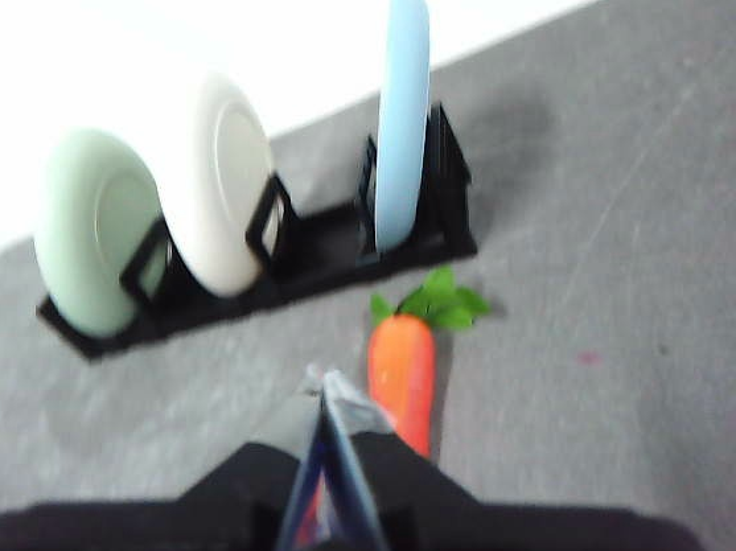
The carrot @ (402, 377) lies ahead of the gripper tips, along the gripper axis, by 7 inches.
For alignment with the carrot @ (402, 377), the direction of travel is right.
